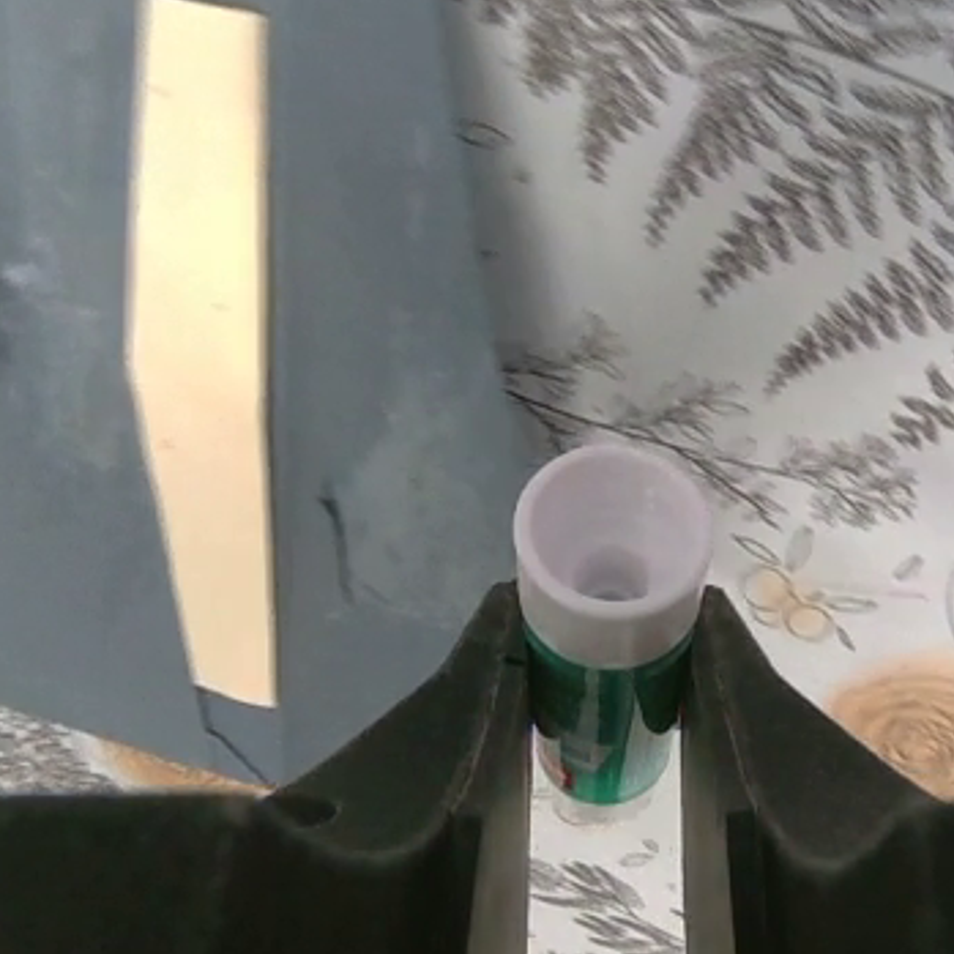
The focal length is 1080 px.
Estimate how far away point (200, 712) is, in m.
0.244
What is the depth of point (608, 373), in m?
0.178
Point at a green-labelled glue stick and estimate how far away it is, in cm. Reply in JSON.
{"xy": [610, 526], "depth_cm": 10.9}
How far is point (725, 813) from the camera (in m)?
0.075
